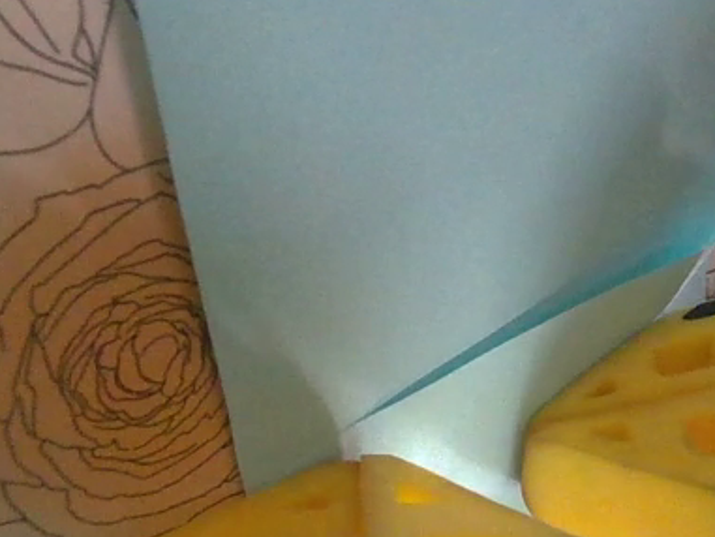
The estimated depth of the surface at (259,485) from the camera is 8.6 cm.
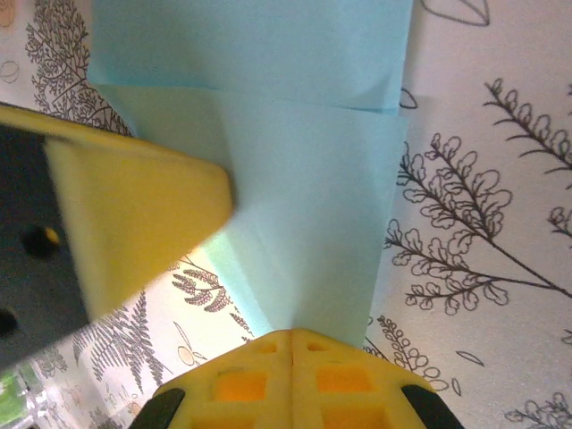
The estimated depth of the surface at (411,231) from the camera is 6.8 cm.
